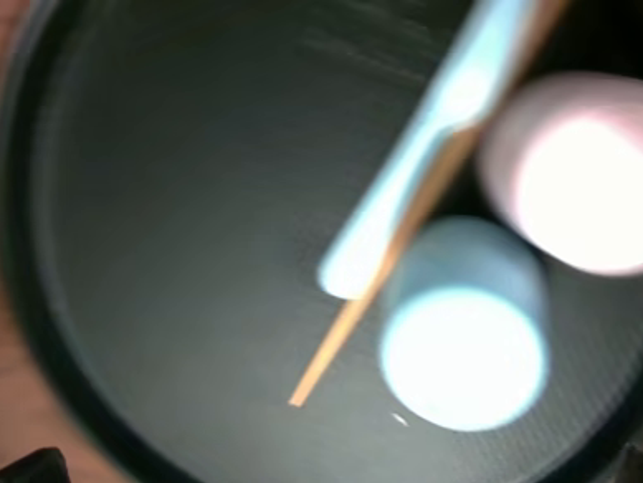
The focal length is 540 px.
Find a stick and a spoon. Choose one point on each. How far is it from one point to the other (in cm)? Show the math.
Stick: pixel (342, 328), depth ≈ 28.5 cm
Spoon: pixel (422, 133), depth ≈ 24.7 cm
Gap across the image ≈ 9.9 cm
Depth gap = 28.5 - 24.7 = 3.8 cm
Straight-line distance = √(gap across the image² + depth gap²) = √(9.9² + 3.8²) = 10.6 cm
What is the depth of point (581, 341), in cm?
26.1
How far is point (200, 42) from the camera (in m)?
0.259
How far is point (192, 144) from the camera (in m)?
0.275
